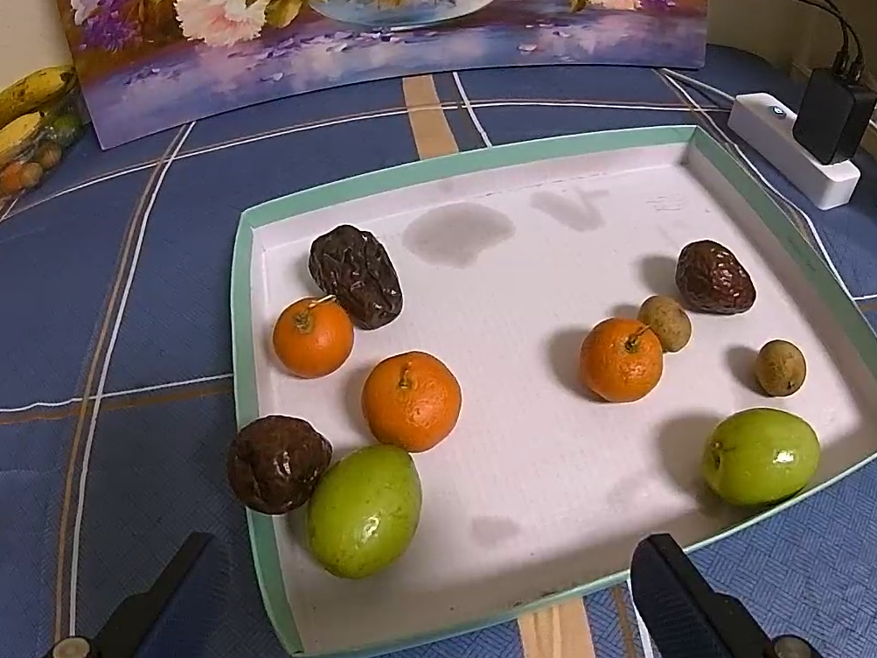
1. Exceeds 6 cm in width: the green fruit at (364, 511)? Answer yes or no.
No.
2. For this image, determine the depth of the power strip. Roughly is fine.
~32 cm.
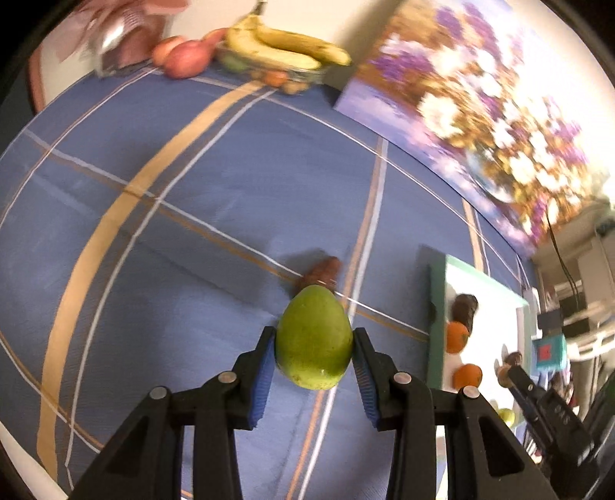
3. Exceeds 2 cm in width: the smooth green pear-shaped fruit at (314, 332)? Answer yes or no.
Yes.
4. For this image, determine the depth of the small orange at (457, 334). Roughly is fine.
~21 cm.
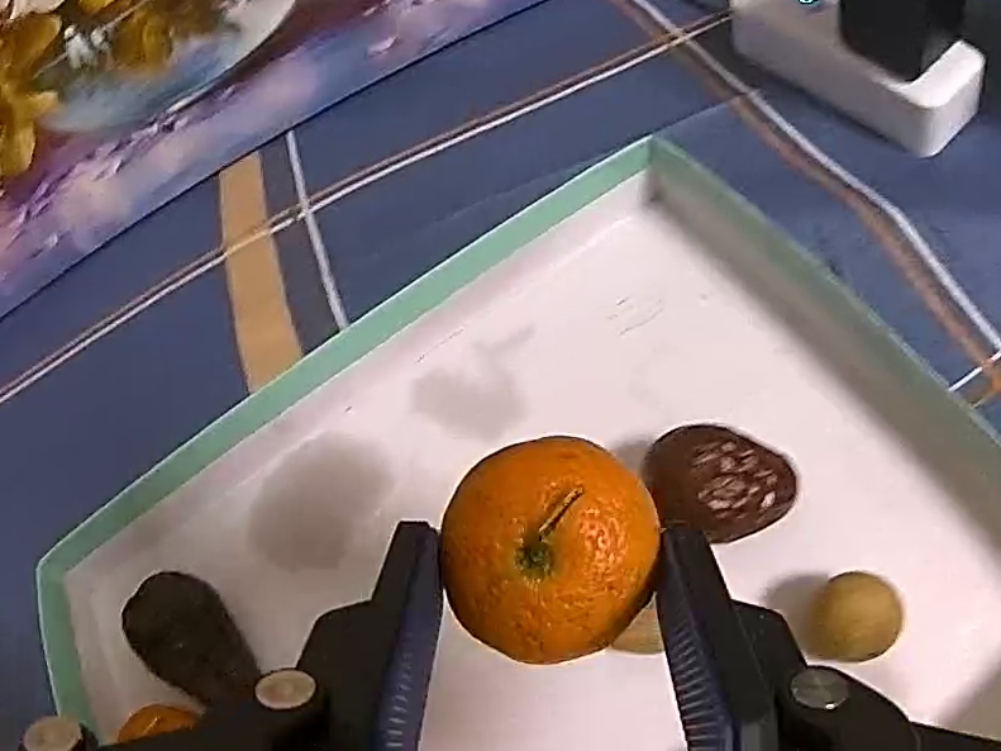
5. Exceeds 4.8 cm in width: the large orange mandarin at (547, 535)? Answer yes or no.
No.
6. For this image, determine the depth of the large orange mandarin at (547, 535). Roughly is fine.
~11 cm.
